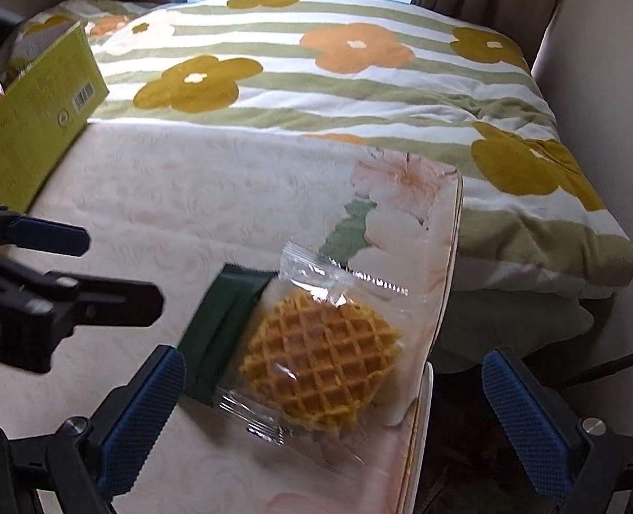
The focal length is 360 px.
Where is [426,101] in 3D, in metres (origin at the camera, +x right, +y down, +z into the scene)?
(0.226, -0.324, 0.660)

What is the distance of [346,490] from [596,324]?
0.67 metres

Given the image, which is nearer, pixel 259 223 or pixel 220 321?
pixel 220 321

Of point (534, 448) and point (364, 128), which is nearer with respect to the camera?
point (534, 448)

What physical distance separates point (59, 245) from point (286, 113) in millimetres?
552

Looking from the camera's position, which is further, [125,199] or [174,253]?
[125,199]

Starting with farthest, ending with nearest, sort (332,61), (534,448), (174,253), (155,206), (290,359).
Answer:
(332,61)
(155,206)
(174,253)
(290,359)
(534,448)

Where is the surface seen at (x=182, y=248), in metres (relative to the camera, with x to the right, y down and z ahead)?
(-0.104, -0.007, 0.261)

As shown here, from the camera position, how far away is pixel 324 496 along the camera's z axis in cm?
16.9

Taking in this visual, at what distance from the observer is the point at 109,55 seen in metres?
0.83

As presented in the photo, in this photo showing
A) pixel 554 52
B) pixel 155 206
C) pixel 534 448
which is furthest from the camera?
pixel 554 52

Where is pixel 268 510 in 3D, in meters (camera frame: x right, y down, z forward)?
(-0.029, 0.146, 0.165)

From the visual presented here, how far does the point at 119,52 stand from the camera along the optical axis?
2.746 feet

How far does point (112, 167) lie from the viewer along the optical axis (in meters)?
0.31

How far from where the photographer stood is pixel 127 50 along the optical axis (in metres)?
0.84

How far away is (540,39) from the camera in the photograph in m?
0.88

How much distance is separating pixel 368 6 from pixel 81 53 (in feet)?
2.99

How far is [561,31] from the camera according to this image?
75.9 cm

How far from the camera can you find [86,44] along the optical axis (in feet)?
0.99

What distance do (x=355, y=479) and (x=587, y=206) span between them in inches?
18.98

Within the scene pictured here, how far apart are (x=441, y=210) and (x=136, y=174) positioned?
0.28 meters

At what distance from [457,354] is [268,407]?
466mm

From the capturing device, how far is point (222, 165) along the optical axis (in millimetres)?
308
